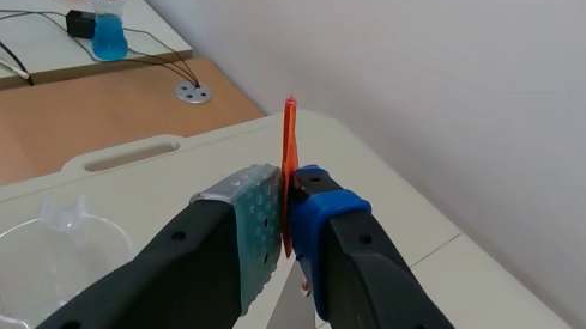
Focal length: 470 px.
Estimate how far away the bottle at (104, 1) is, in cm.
87.7
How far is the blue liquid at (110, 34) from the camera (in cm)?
93.0
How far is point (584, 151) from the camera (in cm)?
54.7
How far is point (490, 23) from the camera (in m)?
0.583
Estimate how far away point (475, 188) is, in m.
0.672
